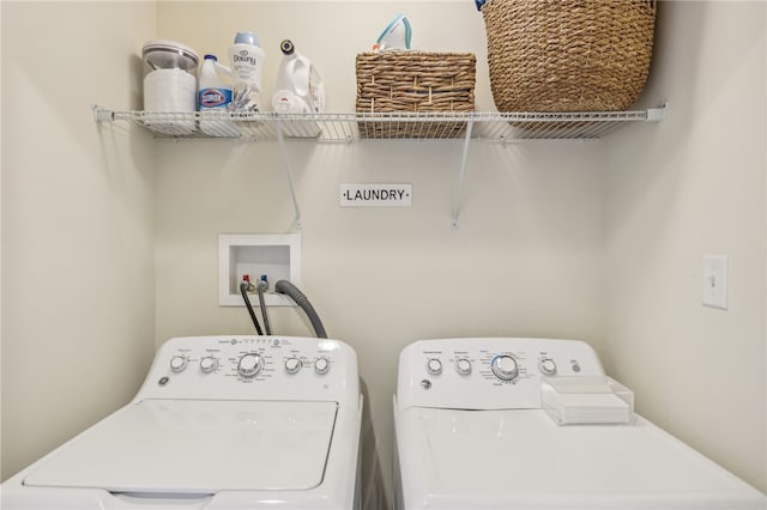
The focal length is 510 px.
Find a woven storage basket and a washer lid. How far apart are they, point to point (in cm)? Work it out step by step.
Woven storage basket: at (415, 91), depth ≈ 139.7 cm
Washer lid: at (197, 448), depth ≈ 109.4 cm
Offset across the image ≈ 99.8 cm
Depth offset = 139.7 - 109.4 = 30.3 cm
Distance = sqrt(offset across the image^2 + depth offset^2) = sqrt(99.8^2 + 30.3^2) = 104.3 cm
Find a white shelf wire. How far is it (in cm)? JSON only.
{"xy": [386, 123], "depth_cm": 149.6}
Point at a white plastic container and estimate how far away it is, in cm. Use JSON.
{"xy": [169, 85], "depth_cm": 144.6}
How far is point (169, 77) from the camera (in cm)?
144.7
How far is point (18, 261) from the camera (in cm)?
114.7
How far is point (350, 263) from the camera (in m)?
1.672
